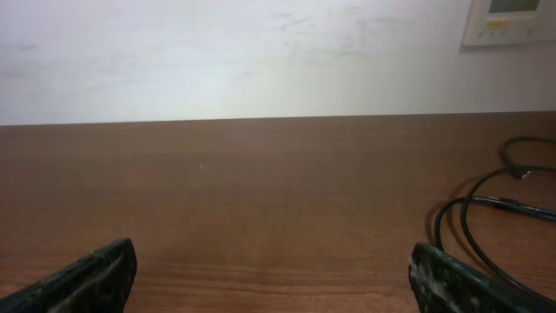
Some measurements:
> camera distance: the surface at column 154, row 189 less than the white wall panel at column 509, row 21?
Yes
